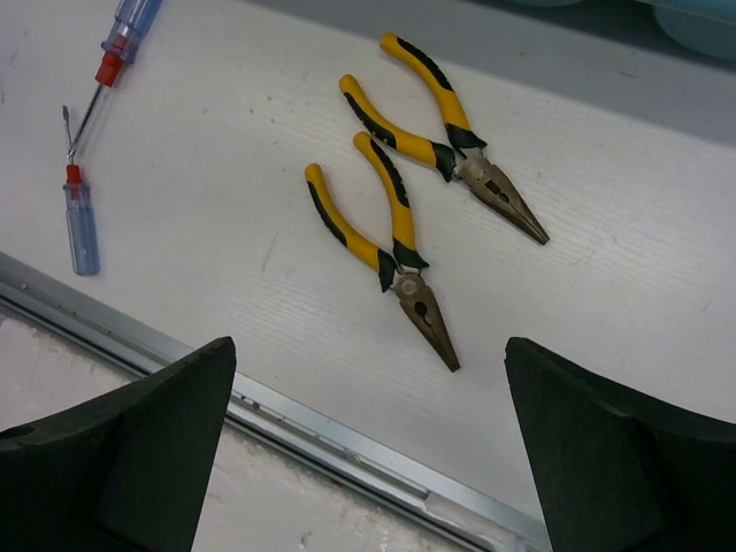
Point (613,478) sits 8.3 cm from the camera.
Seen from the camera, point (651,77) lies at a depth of 26.3 cm.
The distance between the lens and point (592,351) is 26.9 cm.
